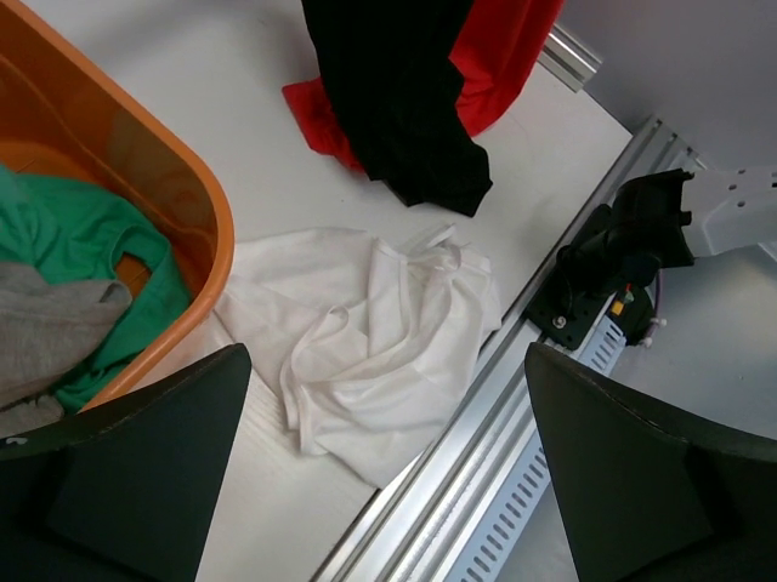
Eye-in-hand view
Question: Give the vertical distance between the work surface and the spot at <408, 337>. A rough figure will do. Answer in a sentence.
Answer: Measured up from the work surface, the spot at <408, 337> is at 2 centimeters.

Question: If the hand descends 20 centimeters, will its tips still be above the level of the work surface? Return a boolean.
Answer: True

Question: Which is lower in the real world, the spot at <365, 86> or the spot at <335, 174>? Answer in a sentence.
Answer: Of the spot at <365, 86> and the spot at <335, 174>, the spot at <335, 174> is lower.

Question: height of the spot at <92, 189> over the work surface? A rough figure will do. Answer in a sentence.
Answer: Relative to the work surface, the height of the spot at <92, 189> is 4 centimeters.

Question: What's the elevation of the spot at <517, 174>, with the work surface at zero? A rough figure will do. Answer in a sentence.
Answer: The spot at <517, 174> is 0 centimeters above the work surface.

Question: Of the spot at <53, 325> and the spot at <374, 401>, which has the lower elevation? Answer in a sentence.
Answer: The one that's lower is the spot at <374, 401>.

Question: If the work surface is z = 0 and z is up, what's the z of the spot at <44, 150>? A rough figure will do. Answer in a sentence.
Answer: The spot at <44, 150> is 3 centimeters above the work surface.

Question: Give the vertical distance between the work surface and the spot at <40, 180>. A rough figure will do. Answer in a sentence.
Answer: Relative to the work surface, the height of the spot at <40, 180> is 4 centimeters.

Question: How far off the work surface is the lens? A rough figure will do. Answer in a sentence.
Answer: The camera is 42 centimeters above the work surface.

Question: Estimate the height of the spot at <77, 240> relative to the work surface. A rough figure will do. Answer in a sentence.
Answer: The spot at <77, 240> is 4 centimeters above the work surface.

